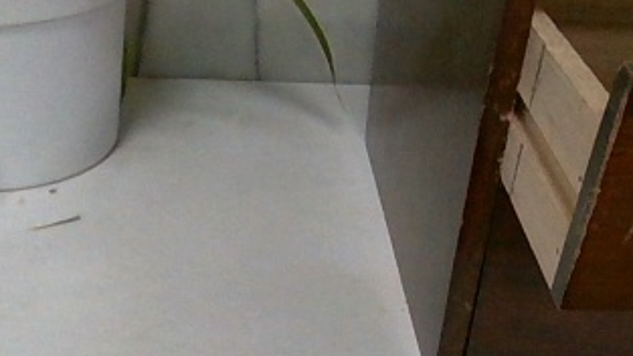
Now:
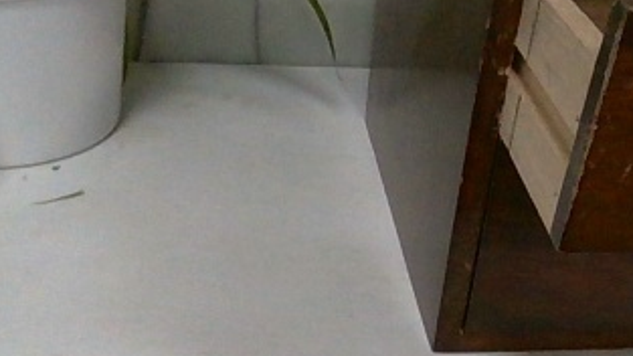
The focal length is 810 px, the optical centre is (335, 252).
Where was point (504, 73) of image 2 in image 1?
[506, 119]
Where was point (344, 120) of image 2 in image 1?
[344, 141]
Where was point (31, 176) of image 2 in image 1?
[28, 200]
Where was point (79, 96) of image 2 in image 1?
[77, 118]
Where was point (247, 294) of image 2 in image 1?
[245, 326]
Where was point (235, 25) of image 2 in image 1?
[235, 42]
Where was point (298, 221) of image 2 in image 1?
[296, 248]
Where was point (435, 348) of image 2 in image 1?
out of view
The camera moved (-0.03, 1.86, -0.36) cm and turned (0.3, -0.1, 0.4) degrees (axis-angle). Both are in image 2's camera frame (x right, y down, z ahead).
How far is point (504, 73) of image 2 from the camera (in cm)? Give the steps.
Match in image 1: (506, 119)
Lens distortion: small
Without the rotation = (506, 119) rotated by (-0.3, 0.1, -0.4) degrees = (506, 122)
Shift in y = 122 - 73 = 49 px
Pixels from centre = 122 - 252 = -130 px
Depth = (focal length × move down - pixels from centre × move ahead) / shift = (810 × 1.86 - (-130) × (-0.36)) / 49 = (1506.6 - 46.8) / 49 = 1459.8 / 49 = 29.8 cm
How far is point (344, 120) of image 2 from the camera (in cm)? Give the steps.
Match in image 1: (344, 141)
Lens distortion: small
Without the rotation = (344, 141) rotated by (-0.3, 0.1, -0.4) degrees = (345, 145)
Shift in y = 145 - 120 = 25 px
Pixels from centre = 145 - 252 = -107 px
Depth = (focal length × move down - pixels from centre × move ahead) / shift = (810 × 1.86 - (-107) × (-0.36)) / 25 = (1506.6 - 38.52) / 25 = 1468.08 / 25 = 58.7 cm
